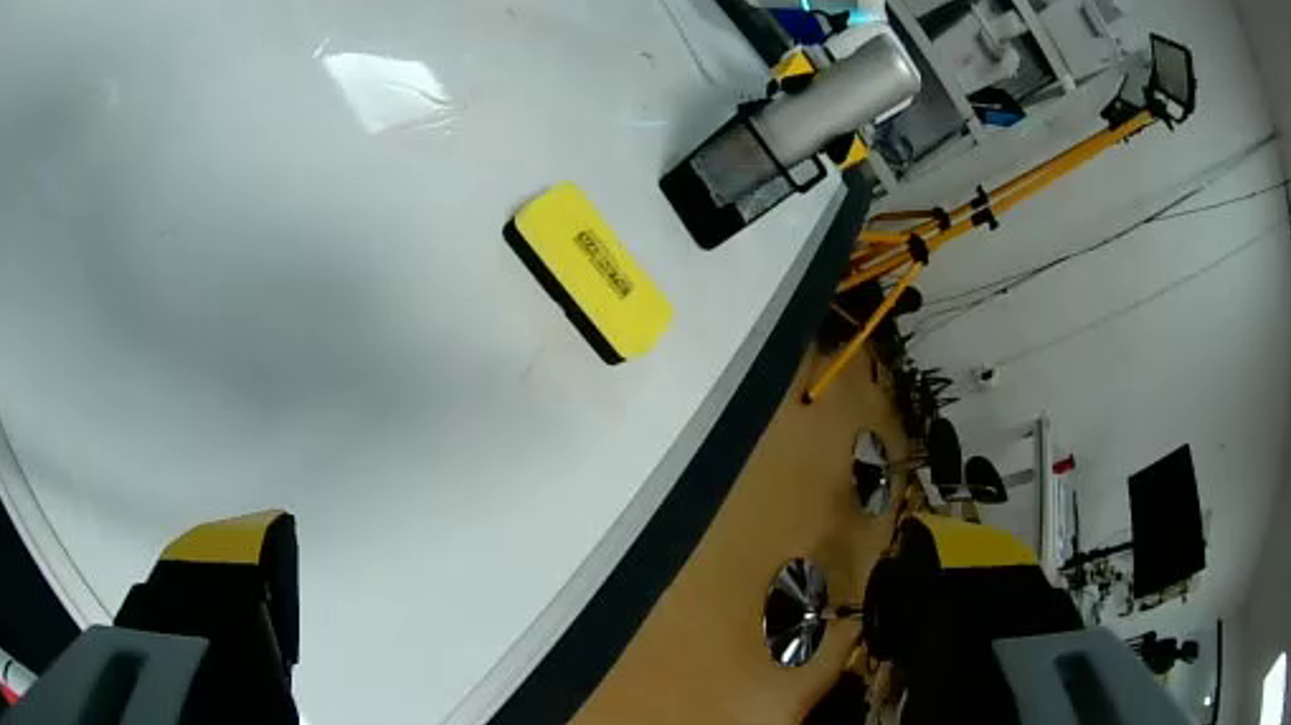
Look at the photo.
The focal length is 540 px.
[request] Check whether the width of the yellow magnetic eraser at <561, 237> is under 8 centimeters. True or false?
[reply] true
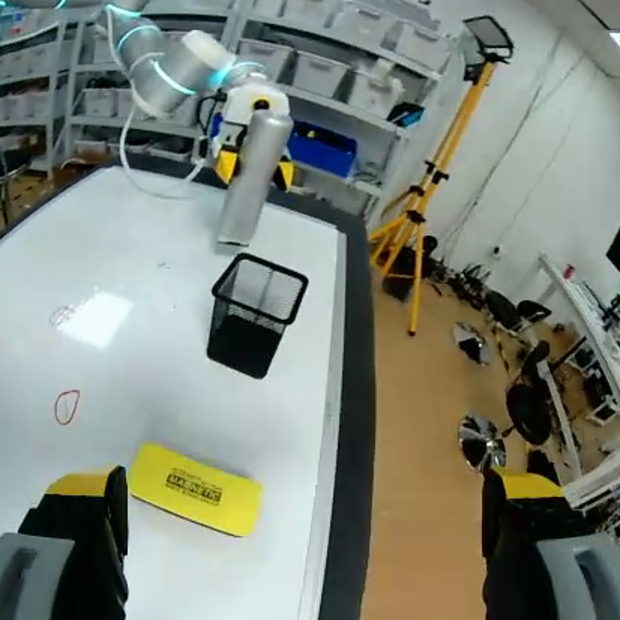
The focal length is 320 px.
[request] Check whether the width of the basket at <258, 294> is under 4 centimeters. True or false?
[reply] false
